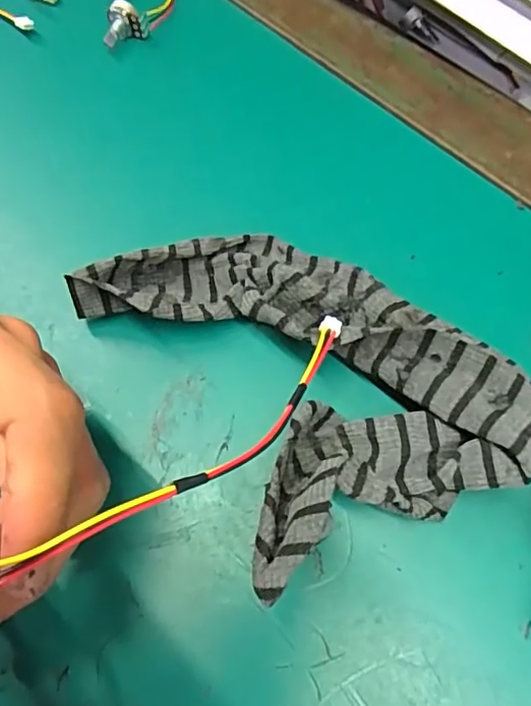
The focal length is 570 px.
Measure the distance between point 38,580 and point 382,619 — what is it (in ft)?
0.389

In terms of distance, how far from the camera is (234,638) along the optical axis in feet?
0.644

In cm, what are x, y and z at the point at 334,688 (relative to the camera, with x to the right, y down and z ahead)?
(2.2, 11.0, 18.9)

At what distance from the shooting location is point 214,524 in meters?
0.209

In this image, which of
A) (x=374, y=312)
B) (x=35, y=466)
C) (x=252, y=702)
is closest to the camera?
(x=35, y=466)

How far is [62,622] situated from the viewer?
0.199 meters

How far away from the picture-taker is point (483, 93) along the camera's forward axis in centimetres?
29.0

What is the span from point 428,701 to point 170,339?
0.160 meters

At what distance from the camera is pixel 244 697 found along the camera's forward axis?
189 mm

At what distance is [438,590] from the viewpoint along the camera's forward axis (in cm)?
20.1

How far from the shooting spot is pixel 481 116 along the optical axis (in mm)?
281

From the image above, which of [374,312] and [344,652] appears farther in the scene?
[374,312]

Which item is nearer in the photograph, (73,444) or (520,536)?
(73,444)

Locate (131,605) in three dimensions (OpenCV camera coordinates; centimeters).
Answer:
(-4.7, 8.8, 20.1)

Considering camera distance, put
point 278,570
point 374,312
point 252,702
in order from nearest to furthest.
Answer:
point 278,570, point 252,702, point 374,312

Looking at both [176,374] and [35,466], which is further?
[176,374]

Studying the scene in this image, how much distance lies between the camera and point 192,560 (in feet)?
0.673

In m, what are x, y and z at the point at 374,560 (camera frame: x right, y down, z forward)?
(0.039, 0.074, 0.204)

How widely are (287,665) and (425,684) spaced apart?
0.150 ft

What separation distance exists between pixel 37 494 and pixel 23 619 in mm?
92

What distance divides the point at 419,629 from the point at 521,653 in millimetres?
33

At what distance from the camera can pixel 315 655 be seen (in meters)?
0.193
